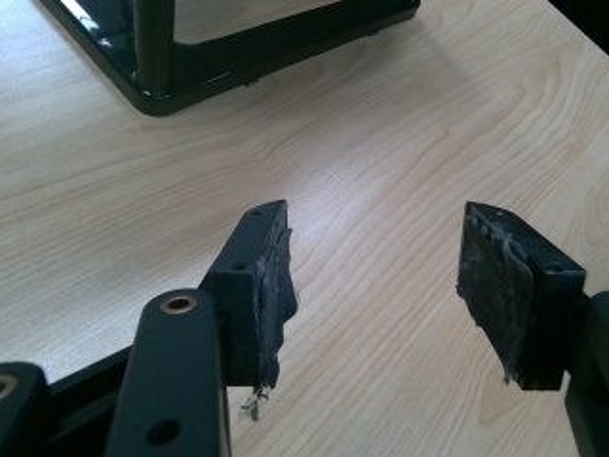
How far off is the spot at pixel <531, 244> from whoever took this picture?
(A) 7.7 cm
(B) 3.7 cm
(A)
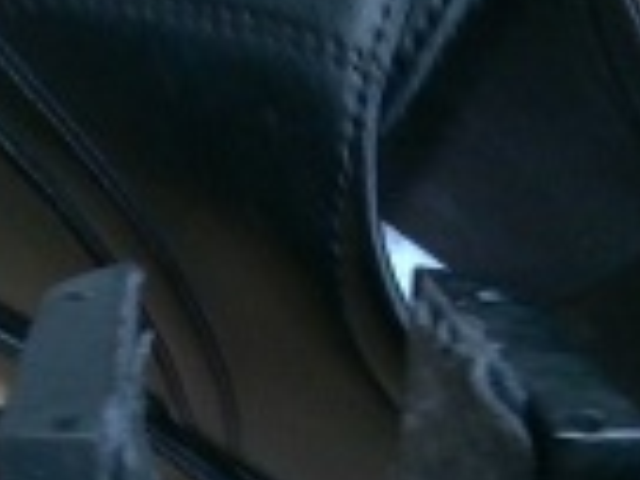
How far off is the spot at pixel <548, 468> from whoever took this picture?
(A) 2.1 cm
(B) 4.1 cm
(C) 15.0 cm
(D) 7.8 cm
(D)
